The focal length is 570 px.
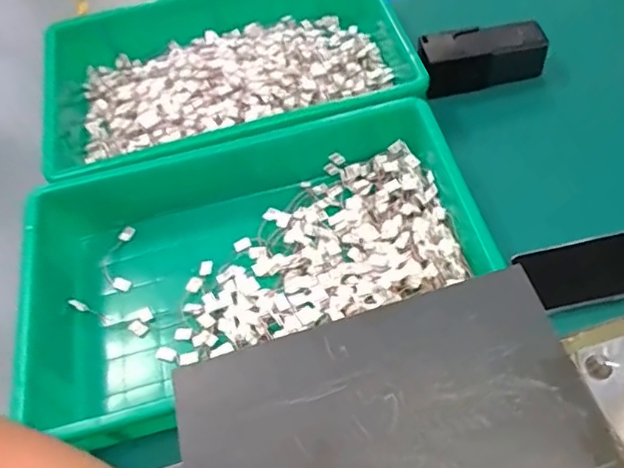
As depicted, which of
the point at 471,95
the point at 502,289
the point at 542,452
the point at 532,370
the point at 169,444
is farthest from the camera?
the point at 471,95

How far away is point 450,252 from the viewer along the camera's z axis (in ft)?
1.860

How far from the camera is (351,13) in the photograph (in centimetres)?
87.5

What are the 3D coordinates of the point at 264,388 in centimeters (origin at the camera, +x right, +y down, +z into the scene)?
(-3.7, 12.1, 44.2)

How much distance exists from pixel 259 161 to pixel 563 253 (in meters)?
0.344

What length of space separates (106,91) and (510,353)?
0.657 metres

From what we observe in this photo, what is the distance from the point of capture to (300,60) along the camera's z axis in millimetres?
797

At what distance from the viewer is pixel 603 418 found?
0.375 metres

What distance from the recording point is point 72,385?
566mm

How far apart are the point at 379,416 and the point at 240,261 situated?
27.4 centimetres

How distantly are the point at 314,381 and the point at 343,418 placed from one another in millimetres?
39

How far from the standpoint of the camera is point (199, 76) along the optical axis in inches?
29.02

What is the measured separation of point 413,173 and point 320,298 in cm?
18.1

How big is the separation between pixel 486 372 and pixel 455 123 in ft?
1.421

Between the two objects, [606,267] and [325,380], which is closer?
[325,380]

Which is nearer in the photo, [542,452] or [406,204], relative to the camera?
[542,452]

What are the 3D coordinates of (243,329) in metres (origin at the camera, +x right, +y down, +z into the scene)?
(-0.068, 0.097, 0.581)

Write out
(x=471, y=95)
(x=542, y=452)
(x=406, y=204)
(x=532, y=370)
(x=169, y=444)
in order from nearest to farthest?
(x=542, y=452)
(x=532, y=370)
(x=169, y=444)
(x=406, y=204)
(x=471, y=95)

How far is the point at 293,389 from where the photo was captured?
1.443 ft

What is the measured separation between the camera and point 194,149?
654mm

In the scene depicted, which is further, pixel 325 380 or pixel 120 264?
pixel 120 264

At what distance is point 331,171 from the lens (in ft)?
2.265

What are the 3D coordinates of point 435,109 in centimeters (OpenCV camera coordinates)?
(16.4, -16.2, 76.2)
